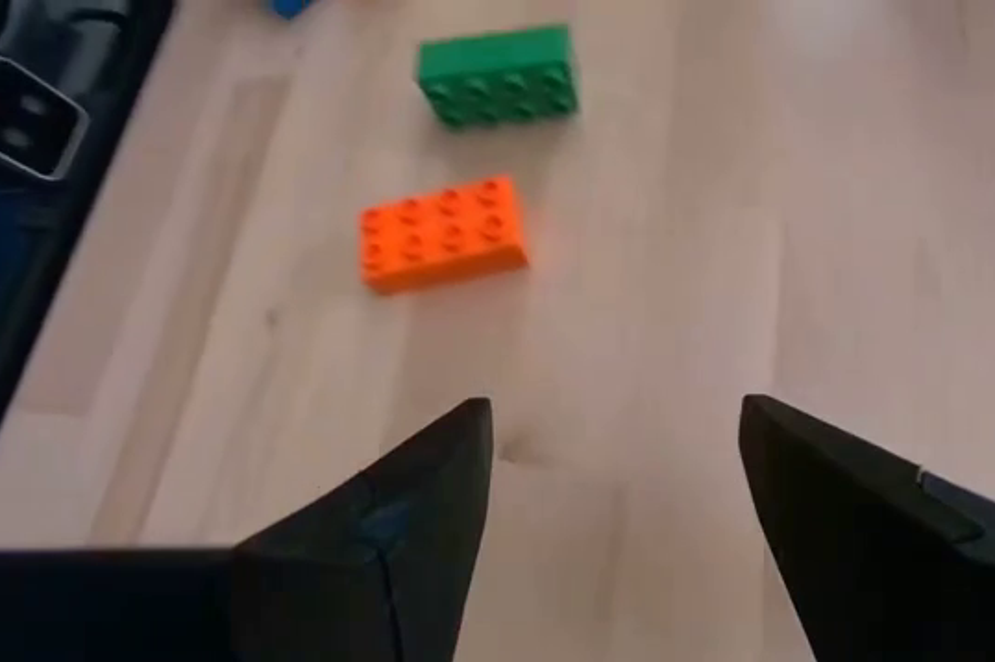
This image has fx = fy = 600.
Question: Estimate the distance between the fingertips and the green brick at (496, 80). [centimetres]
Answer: 18.3 centimetres

